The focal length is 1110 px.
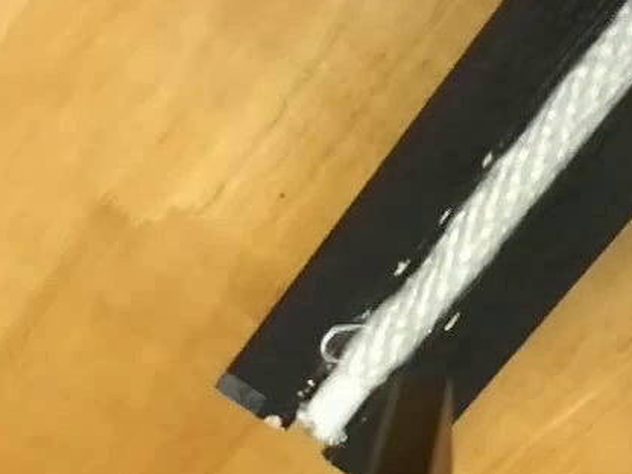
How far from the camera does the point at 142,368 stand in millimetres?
441

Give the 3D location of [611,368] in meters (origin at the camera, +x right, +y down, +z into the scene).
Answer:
(0.107, 0.048, 0.393)

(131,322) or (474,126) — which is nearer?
(474,126)

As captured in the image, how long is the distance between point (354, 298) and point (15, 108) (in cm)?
14.8

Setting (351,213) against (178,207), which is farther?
(178,207)

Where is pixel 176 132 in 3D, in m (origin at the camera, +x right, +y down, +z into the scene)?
(-0.046, -0.035, 0.406)

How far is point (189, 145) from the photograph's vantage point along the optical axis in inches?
16.00

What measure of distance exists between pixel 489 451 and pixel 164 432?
0.413ft

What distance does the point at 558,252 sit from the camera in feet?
1.07

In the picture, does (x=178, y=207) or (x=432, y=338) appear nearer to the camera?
(x=432, y=338)

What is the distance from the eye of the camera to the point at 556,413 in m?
0.41

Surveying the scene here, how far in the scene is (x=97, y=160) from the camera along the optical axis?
417 millimetres

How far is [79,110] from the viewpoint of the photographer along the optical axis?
41.3cm

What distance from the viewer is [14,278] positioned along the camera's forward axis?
0.44 m

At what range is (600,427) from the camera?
402 millimetres

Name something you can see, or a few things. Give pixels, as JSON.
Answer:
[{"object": "rope", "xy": [619, 56]}]

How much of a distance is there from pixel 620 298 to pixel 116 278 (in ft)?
0.60

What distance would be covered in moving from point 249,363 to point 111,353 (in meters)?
0.10
